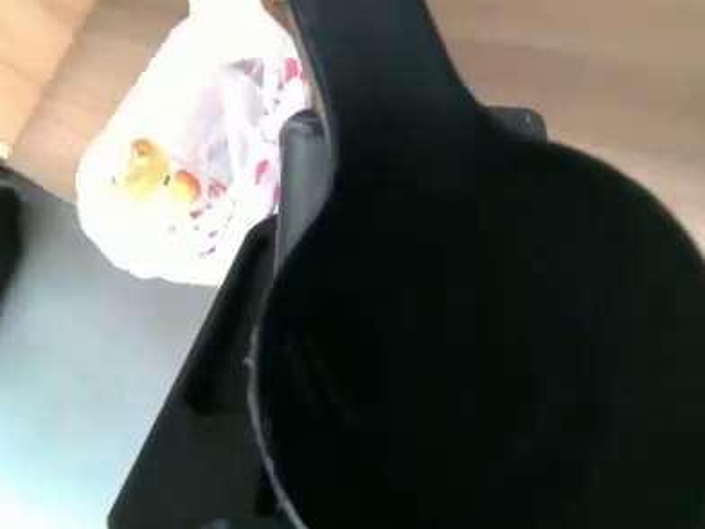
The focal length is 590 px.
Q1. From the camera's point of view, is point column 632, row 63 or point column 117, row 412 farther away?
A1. Point column 117, row 412.

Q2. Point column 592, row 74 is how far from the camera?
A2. About 530 mm.

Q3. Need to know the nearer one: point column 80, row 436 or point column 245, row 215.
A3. Point column 245, row 215.

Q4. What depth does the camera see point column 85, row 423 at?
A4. About 1665 mm.

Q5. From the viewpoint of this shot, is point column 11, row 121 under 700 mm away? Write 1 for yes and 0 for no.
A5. 0

